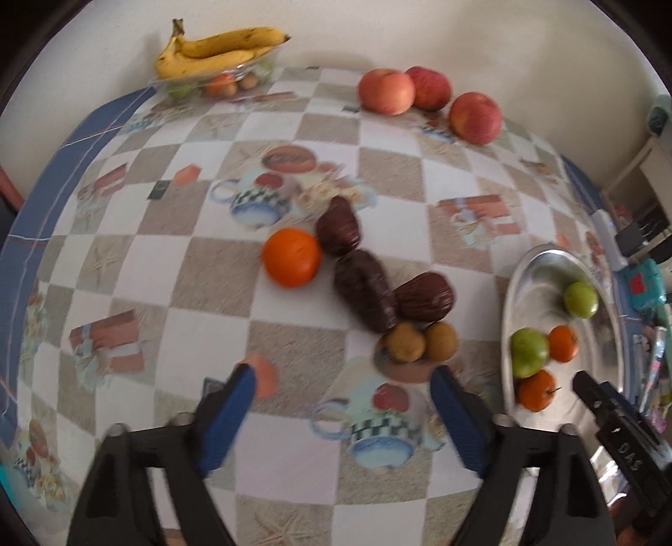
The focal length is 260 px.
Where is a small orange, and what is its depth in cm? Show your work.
Pixel: (290, 255)
Edge pixels: (264, 244), (317, 270)
Apparent size = √((317 − 264)² + (270 − 244)²) = 59 px
True size ≈ 3.8 cm
Distance = focal length × true size ÷ apparent size = 260 × 3.8 ÷ 59 = 16.7 cm
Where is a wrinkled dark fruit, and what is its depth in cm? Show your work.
Pixel: (360, 281)
Edge pixels: (345, 255), (389, 329)
Apparent size = √((389 − 345)² + (329 − 255)²) = 86 px
True size ≈ 5.3 cm
Distance = focal length × true size ÷ apparent size = 260 × 5.3 ÷ 86 = 16.0 cm
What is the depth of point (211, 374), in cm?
15.0
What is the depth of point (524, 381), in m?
0.160
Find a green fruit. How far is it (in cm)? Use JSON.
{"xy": [528, 342], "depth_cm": 14.3}
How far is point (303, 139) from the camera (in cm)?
22.8
